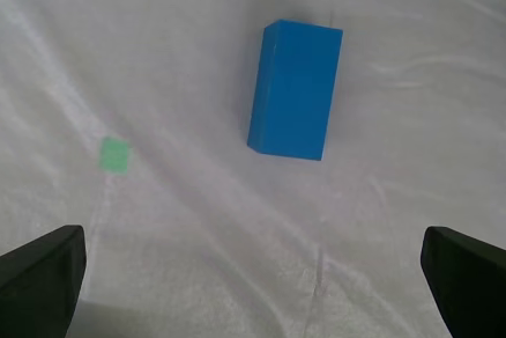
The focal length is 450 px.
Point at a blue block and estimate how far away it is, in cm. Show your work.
Position in the image: (299, 56)
Edge pixels: (285, 155), (304, 23)
Span in the image = √((304 − 285)² + (155 − 23)²) = 133 px
True span ≈ 7.8 cm
Distance from the camera = focal length × true span / span in the image = 450 × 7.8 / 133 = 26.4 cm
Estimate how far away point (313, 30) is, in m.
0.266
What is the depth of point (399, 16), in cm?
30.7
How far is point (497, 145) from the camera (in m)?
0.332
